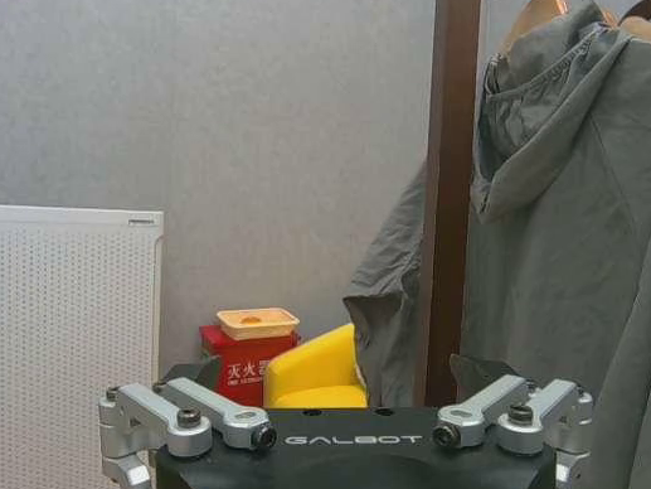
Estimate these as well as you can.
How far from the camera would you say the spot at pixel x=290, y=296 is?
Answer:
Around 210 cm
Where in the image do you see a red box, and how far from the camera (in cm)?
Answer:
x=241, y=369, 182 cm
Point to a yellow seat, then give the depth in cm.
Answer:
x=316, y=374, 186 cm
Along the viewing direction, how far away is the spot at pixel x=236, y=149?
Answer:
Around 193 cm
